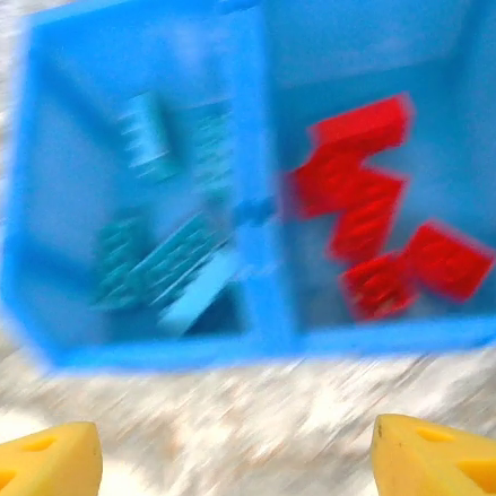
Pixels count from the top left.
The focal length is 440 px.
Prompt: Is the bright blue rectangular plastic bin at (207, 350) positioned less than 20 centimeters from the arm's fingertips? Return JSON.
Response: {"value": true}

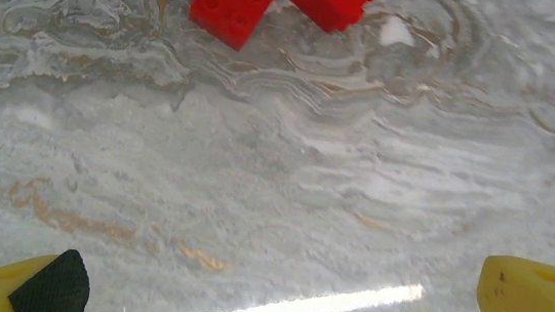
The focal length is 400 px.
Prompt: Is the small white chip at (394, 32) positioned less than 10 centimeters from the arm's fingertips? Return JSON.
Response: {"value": false}

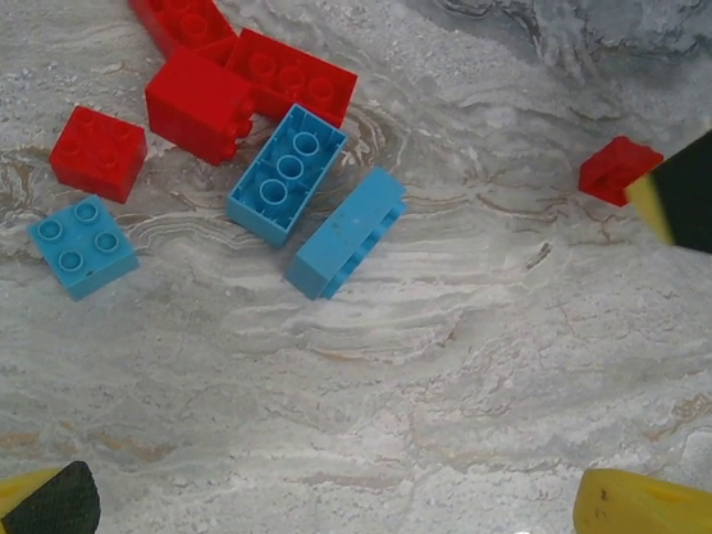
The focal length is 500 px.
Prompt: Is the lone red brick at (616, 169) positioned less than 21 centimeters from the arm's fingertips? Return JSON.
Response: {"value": false}

